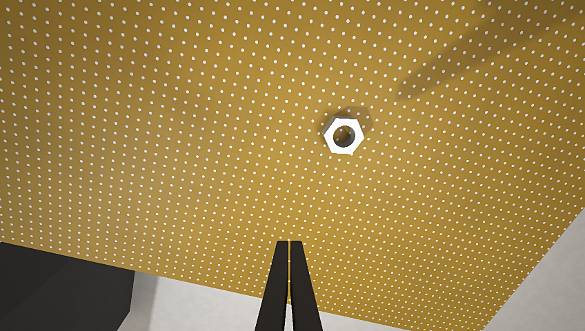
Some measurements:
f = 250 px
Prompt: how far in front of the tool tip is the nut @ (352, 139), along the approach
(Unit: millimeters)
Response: 123 millimeters

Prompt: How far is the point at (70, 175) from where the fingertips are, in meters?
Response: 0.255 meters

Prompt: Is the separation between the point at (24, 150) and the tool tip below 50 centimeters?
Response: yes

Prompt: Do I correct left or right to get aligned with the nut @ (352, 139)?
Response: right

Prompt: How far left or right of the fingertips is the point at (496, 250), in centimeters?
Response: right by 24.6 centimeters

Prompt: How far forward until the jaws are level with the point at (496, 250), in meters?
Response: 0.134 meters

